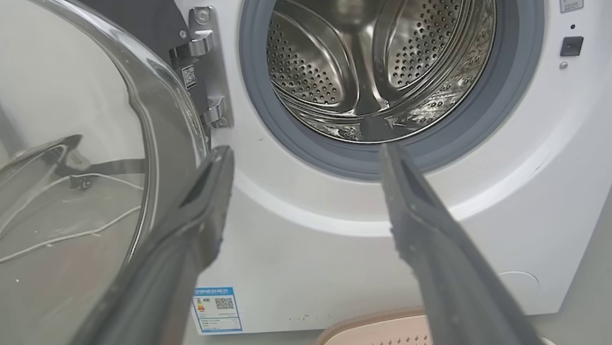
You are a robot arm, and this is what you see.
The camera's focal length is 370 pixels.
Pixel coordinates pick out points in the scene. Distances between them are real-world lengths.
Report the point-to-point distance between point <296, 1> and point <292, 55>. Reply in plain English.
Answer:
Estimated: 11.0 centimeters.
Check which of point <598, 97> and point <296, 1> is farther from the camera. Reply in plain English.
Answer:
Point <296, 1> sits farther back.
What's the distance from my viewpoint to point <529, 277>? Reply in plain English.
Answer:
Point <529, 277> sits about 58.1 centimeters away.
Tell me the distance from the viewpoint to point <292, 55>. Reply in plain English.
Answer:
77.8 centimeters, roughly.
